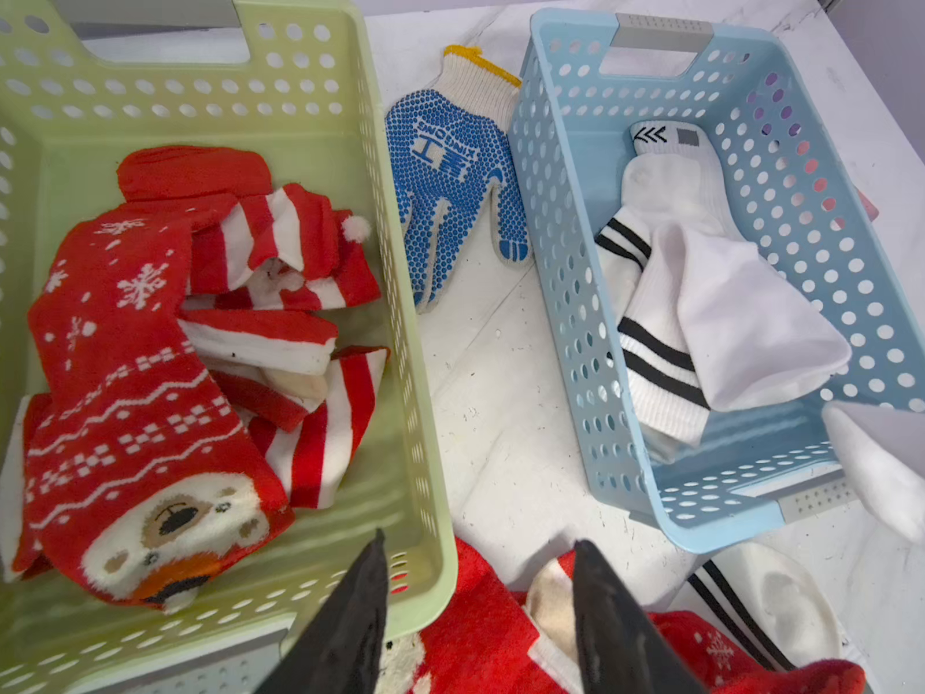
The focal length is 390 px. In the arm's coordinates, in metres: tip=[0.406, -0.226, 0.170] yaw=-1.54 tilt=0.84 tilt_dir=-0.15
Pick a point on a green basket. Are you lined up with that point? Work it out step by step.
Green basket: pixel (414, 360)
Where the gripper would land, going straight down: (454, 537)
Error right in the image ≈ -0.020 m
Error up in the image ≈ 0.067 m
Image right, in the arm's axes = (cos(yaw), sin(yaw)) = (cos(-1.54), sin(-1.54)) = (0.031, -1.000)
Image up, in the arm's axes = (-sin(yaw), cos(yaw)) = (1.000, 0.031)
Move = error right · image right + error up · image up = -0.020 · (0.031, -1.000) + 0.067 · (1.000, 0.031) = (0.066, 0.022) m
Goal = tip + move = (0.406, -0.226) + (0.066, 0.022) = (0.472, -0.204) m
Length of the move = √(0.066² + 0.022²) = 0.070 m
Lined up (within 0.02 m)? 0.070 ≥ 0.02, so no
